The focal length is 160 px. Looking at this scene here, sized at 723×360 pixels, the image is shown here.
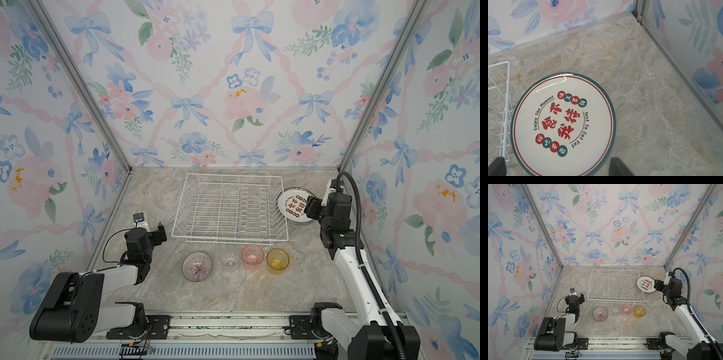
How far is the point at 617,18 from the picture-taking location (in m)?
0.533

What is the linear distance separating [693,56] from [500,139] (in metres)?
0.457

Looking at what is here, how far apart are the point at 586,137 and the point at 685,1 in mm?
346

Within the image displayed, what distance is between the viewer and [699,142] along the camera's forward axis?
0.338 metres

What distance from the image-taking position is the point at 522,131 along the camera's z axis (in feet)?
0.938

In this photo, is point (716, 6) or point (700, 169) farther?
point (716, 6)

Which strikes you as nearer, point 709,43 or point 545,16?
point 709,43

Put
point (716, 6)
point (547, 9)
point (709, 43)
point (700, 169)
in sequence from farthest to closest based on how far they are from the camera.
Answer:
point (547, 9) → point (709, 43) → point (716, 6) → point (700, 169)

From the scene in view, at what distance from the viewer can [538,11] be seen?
425 millimetres

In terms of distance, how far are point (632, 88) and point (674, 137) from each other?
0.111 m

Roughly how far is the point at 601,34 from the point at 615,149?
296mm

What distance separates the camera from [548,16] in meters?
0.448

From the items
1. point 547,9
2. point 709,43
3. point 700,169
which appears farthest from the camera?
point 547,9

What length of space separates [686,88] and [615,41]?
0.191 metres

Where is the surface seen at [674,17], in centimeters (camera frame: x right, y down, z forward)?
(15.9, -16.3, 44.5)

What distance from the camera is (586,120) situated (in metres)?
0.312

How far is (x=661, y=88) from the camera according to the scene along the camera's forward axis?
0.386m

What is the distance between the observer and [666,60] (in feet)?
1.394

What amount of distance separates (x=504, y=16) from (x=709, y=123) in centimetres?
52.7

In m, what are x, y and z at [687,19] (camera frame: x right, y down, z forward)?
(0.171, -0.146, 0.414)

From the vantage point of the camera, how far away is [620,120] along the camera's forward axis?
1.141ft

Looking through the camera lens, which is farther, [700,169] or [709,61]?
[709,61]

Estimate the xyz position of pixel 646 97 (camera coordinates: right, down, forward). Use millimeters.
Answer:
(78, 17, 374)
